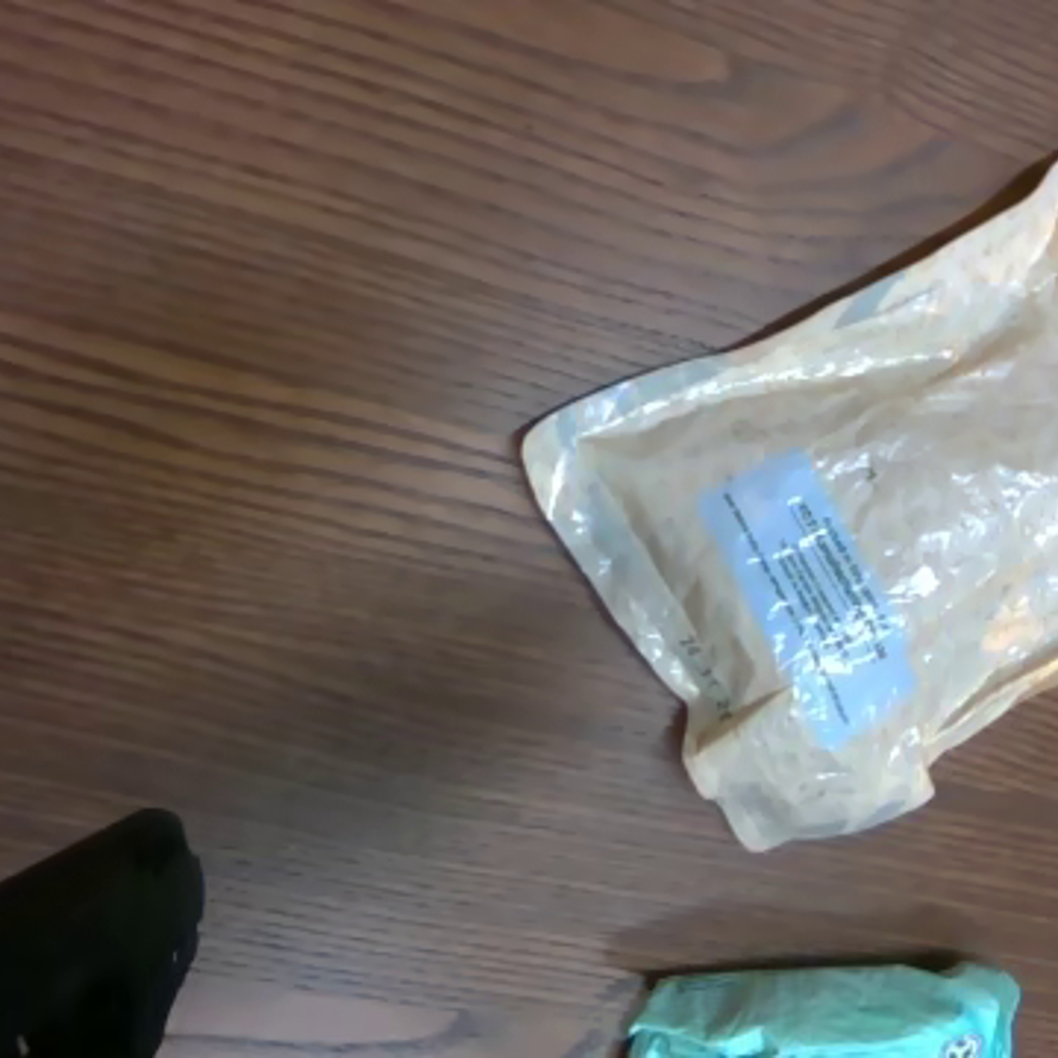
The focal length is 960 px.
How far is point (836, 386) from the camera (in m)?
0.272
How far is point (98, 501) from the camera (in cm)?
24.3
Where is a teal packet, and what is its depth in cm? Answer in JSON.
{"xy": [877, 1012], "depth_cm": 27.6}
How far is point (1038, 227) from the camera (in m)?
0.279
